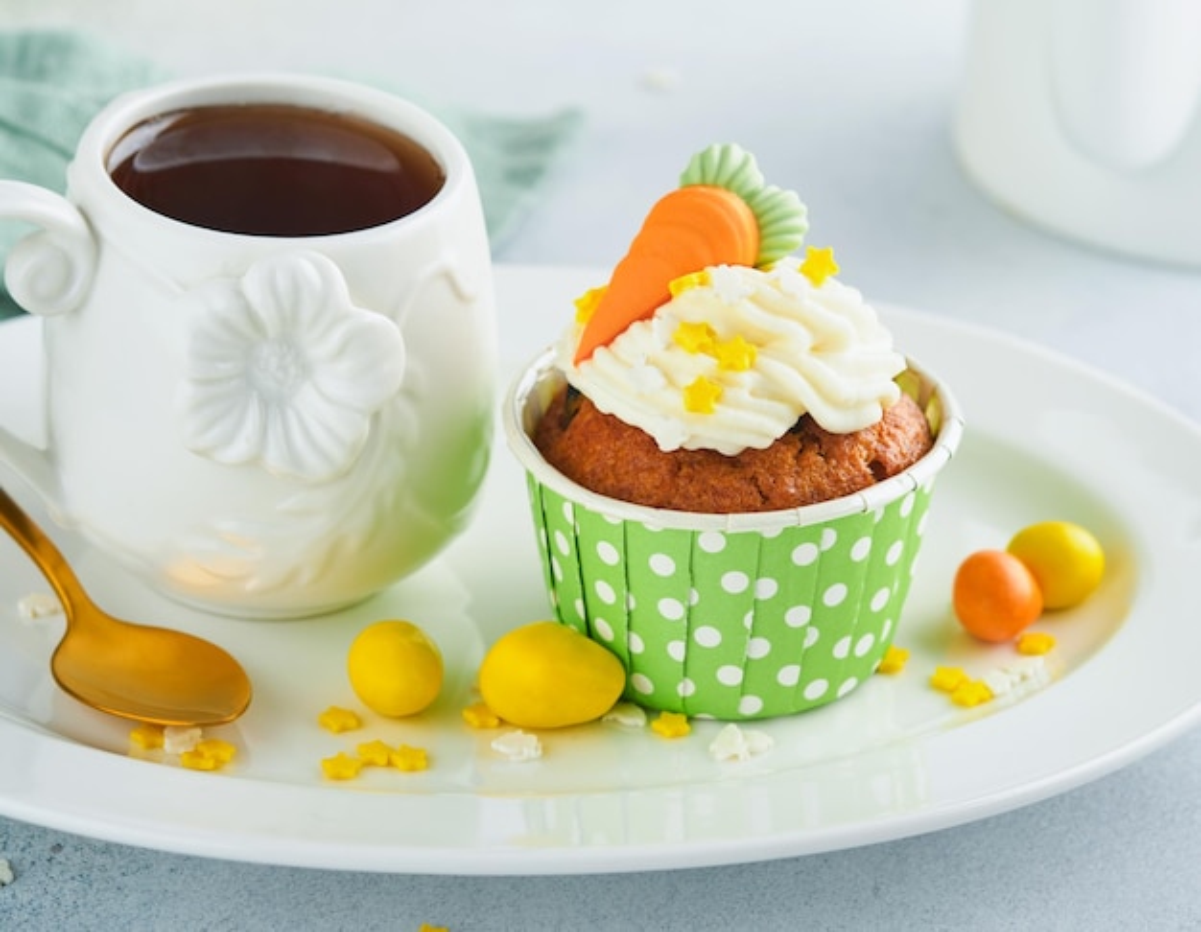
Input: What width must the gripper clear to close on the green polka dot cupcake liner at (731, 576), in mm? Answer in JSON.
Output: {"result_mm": 63}
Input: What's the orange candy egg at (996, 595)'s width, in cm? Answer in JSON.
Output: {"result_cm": 1.4}
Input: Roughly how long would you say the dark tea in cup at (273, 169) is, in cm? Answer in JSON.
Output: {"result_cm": 5.5}
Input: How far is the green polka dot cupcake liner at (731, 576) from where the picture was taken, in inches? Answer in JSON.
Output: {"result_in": 16.8}
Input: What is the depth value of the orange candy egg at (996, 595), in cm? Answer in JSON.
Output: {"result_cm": 46.1}
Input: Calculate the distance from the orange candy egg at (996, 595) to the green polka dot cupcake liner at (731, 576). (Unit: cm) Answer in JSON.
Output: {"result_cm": 5.7}
